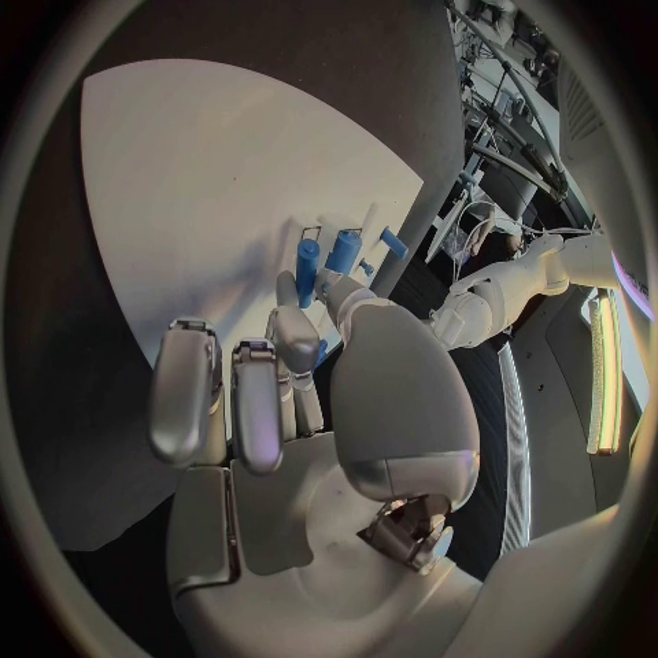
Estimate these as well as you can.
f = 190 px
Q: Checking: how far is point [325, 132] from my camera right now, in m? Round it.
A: 0.09 m
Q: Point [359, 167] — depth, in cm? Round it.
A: 13 cm
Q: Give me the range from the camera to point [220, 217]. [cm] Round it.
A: 8 cm
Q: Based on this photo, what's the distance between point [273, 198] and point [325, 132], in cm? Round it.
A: 5 cm
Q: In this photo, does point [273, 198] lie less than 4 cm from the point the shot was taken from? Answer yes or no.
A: no
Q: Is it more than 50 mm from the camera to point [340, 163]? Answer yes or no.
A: yes
